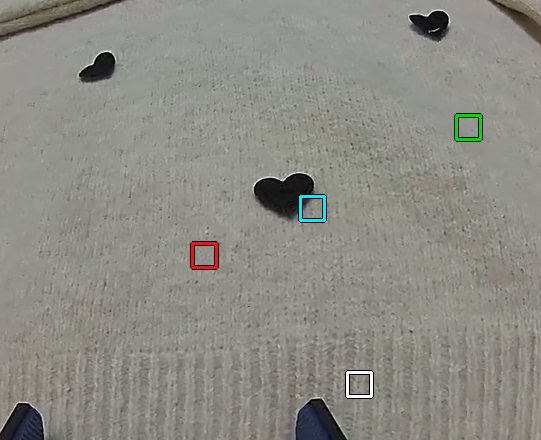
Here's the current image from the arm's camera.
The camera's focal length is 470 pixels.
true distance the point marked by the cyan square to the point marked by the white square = 2.3 in
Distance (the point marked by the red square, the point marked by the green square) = 4.4 in
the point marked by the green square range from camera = 6.6 in
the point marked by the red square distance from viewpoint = 5.8 in
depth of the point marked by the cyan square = 6.1 in
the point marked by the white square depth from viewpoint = 4.8 in
